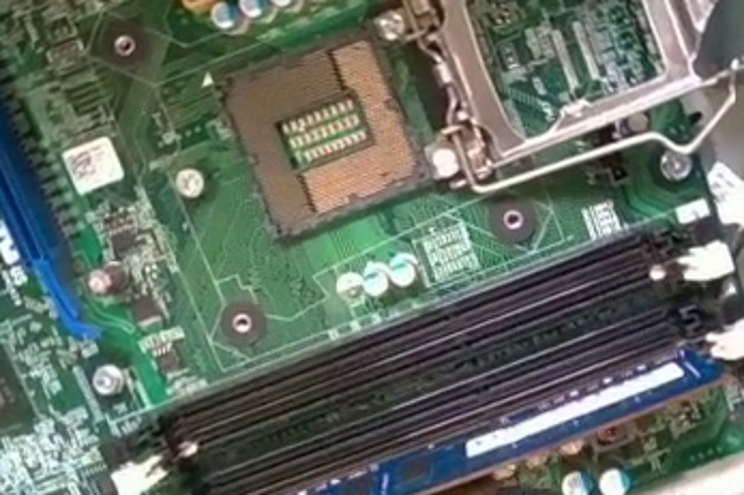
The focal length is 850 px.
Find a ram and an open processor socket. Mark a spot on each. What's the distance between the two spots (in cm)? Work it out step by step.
Ram: pixel (462, 455), depth ≈ 20.1 cm
Open processor socket: pixel (326, 142), depth ≈ 21.2 cm
Gap across the image ≈ 8.3 cm
Depth gap = 21.2 − 20.1 = 1.1 cm
Total distance = √(gap across the image² + depth gap²) = √(8.3² + 1.1²) = 8.4 cm
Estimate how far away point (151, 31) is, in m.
0.208
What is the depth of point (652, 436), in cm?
22.5
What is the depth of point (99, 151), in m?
0.212
